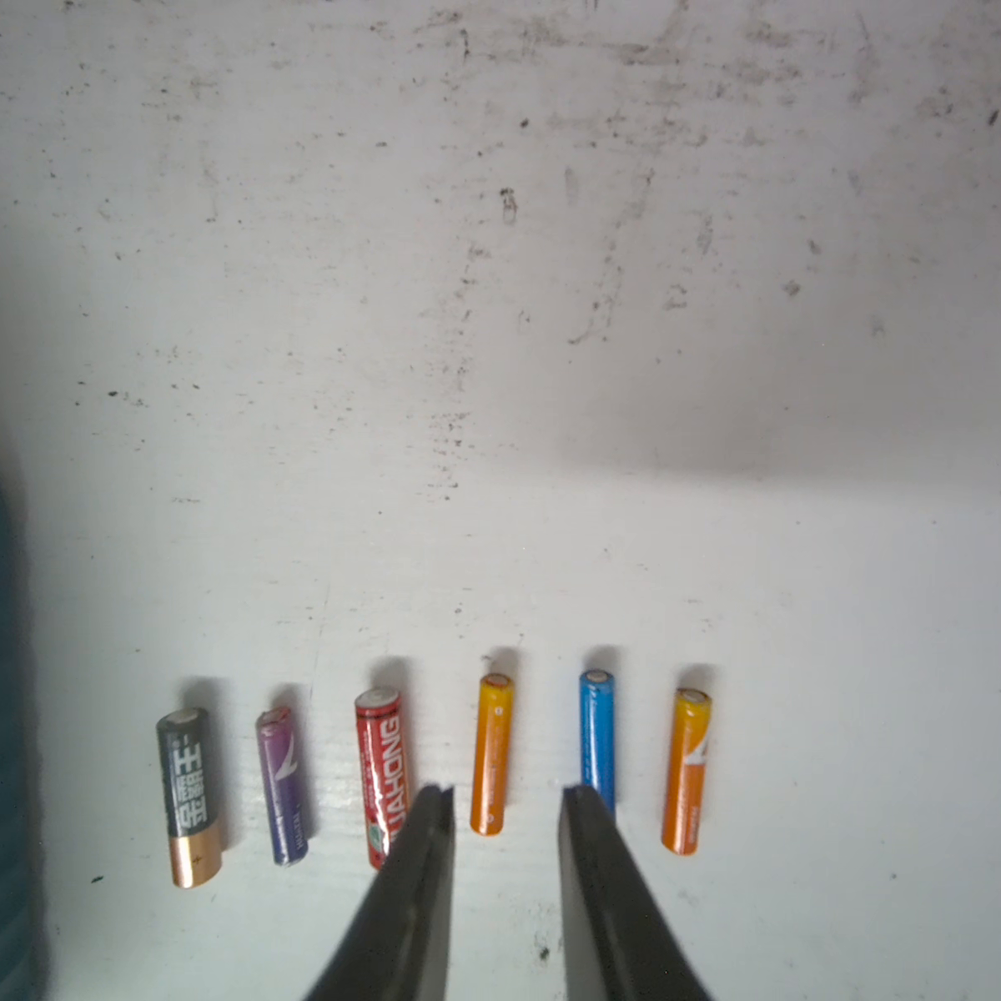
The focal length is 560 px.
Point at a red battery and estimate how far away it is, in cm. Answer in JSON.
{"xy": [383, 759], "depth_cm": 15.9}
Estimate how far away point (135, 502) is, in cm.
17.0
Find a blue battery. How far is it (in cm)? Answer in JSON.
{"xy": [594, 682], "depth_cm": 15.8}
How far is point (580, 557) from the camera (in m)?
0.16
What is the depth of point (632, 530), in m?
0.16
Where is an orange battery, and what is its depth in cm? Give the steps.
Position in the image: (694, 706)
Edge pixels: (678, 853), (694, 689)
Size in pixels = sqrt((694 - 678)^2 + (853 - 689)^2) = 165 px
Physical size ≈ 4.5 cm
Distance = focal length * physical size / size in pixels = 560 * 4.5 / 165 = 15.3 cm
